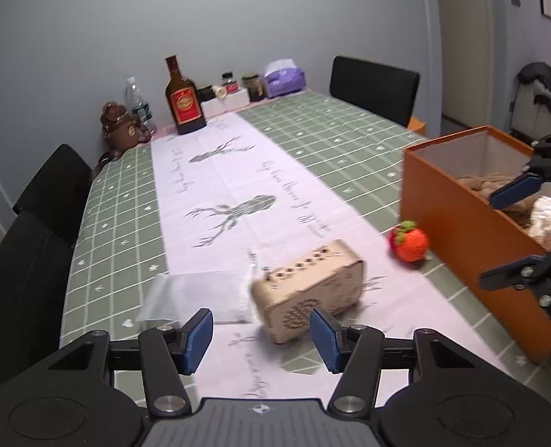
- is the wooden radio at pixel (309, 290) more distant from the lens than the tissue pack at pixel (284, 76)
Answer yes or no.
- no
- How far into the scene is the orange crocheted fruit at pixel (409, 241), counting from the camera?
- roughly 346 millimeters
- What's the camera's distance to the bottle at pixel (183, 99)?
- roughly 838 millimeters
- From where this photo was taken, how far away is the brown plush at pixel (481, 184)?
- roughly 374 millimeters
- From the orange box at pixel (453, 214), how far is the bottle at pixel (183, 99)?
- roughly 795 millimeters
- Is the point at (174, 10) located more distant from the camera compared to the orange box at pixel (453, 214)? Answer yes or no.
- yes
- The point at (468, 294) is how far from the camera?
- roughly 311 millimeters
